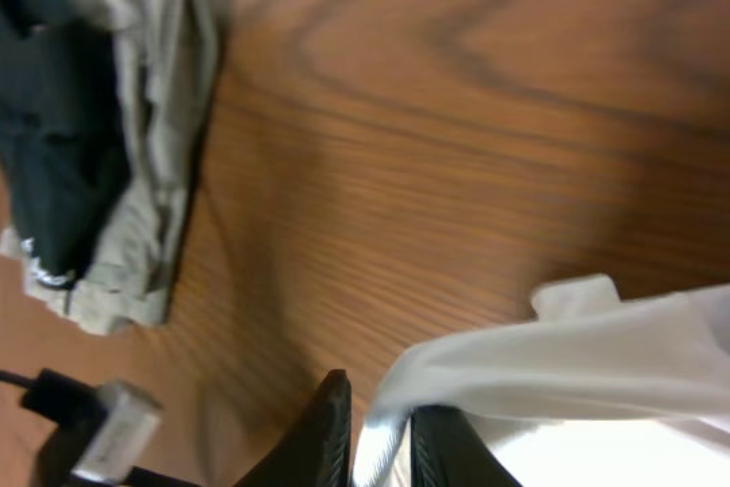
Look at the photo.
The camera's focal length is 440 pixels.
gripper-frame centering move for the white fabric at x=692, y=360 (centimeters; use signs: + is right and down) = (10.9, 3.0)
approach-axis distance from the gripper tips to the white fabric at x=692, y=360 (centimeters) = 5.0
